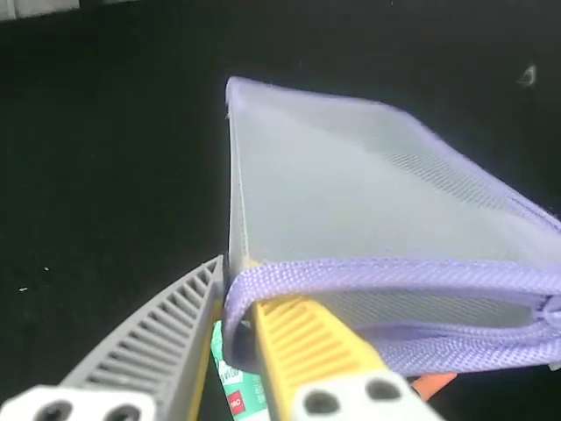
<question>Quick one: depth of point (286, 331)? Tell me briefly.</question>
<answer>It's about 9.4 centimetres away.</answer>
<question>between point (94, 402) and point (89, 342) which is further from camera
Tell me briefly.</question>
<answer>Point (89, 342), by depth.</answer>
<question>Tell me: point (47, 407) or point (529, 193), which is nearer the camera? Tell me briefly.</question>
<answer>point (47, 407)</answer>
